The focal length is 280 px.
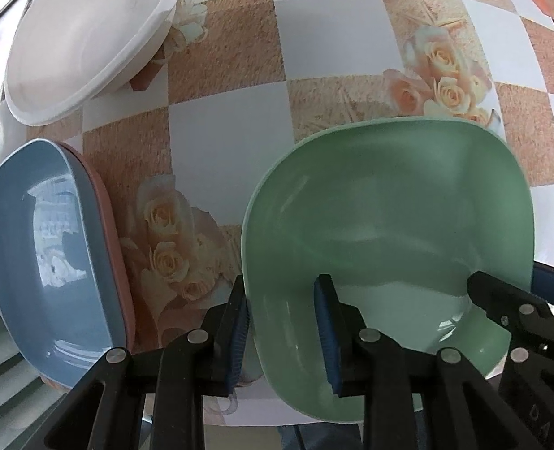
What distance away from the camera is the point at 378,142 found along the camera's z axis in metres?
0.112

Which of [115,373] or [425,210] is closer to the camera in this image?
[115,373]

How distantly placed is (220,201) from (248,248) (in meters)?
0.034

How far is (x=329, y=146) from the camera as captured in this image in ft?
0.368

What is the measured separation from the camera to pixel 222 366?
7.0 cm

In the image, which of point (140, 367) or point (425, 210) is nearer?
point (140, 367)

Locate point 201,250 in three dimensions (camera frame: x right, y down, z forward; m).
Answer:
(-0.037, 0.013, 0.134)

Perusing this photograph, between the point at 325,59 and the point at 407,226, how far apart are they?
0.092m

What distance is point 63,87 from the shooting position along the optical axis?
0.414 ft

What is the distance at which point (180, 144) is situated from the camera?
12.8cm

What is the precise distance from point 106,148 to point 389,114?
0.502ft

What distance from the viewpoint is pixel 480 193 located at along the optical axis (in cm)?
11.4

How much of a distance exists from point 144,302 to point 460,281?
17.8cm

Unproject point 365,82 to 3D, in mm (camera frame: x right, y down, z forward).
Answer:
(44, -71, 119)

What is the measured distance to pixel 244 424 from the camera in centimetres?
14.4

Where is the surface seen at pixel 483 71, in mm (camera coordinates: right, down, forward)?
(123, -90, 111)

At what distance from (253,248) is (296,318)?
0.041 m

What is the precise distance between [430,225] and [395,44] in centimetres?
9.9

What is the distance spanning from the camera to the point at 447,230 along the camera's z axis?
4.87 inches

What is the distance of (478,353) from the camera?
0.114 m

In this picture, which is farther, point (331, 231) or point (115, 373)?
point (331, 231)
